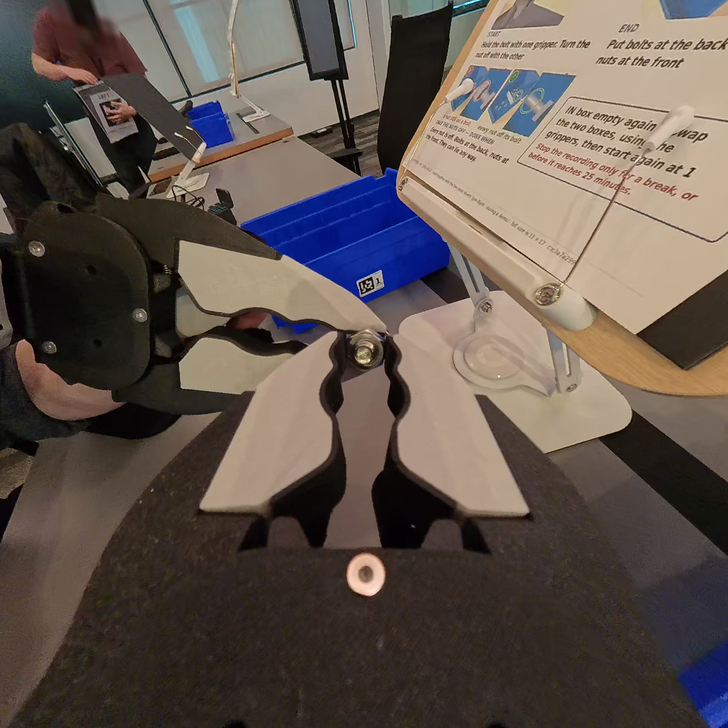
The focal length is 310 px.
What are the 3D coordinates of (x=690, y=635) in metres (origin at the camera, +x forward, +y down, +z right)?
(0.186, 0.165, 0.199)

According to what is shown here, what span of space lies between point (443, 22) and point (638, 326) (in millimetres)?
1213

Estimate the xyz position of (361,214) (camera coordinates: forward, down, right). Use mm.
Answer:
(569, -278, -4)

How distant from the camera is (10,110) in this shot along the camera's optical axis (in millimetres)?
2368

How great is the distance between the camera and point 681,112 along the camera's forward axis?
0.131 m

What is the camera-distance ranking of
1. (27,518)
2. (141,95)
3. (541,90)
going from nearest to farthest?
(541,90), (27,518), (141,95)

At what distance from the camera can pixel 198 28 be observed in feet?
11.233

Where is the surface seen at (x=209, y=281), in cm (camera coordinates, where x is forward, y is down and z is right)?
(12.8, -3.5, -6.5)

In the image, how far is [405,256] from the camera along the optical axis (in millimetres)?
433

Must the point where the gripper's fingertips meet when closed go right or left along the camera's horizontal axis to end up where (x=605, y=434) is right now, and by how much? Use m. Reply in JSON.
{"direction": "right", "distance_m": 0.212}

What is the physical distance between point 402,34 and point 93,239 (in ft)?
4.807

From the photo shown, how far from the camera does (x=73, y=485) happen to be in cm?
34.8

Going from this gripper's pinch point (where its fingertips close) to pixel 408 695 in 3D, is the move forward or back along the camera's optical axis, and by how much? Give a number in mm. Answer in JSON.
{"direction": "back", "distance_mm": 105}

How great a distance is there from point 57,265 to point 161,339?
0.149 ft

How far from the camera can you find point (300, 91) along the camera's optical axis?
4.032m

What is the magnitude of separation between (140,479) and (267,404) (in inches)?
13.76

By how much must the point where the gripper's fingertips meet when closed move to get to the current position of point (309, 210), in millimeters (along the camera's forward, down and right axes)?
(390, -257, -96)

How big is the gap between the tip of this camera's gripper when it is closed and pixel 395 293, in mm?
344

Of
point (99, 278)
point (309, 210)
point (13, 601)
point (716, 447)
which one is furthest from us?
point (309, 210)

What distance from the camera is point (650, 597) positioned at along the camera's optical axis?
0.200 m

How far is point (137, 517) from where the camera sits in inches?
2.37

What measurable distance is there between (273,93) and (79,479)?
204.44 inches

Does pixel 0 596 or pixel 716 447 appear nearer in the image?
pixel 716 447

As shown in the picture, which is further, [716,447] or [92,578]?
[716,447]

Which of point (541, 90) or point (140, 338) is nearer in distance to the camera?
point (140, 338)

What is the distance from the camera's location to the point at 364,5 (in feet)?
12.368
